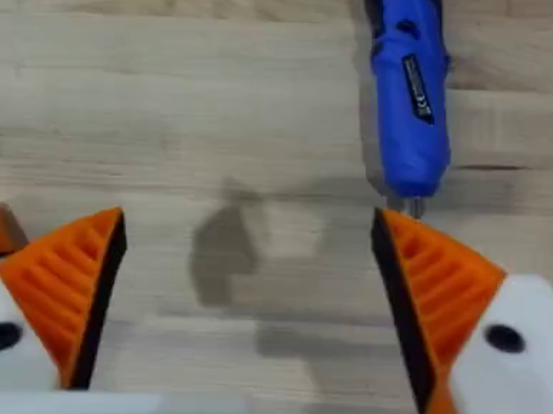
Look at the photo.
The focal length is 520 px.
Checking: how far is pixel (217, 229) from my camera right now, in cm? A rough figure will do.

39 cm.

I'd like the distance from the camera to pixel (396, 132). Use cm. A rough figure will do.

36 cm.

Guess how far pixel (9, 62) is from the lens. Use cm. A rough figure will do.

39 cm.

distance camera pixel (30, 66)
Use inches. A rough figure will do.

15 in.

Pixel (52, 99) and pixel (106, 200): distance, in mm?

89 mm.

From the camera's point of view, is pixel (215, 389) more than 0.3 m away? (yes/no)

Yes.

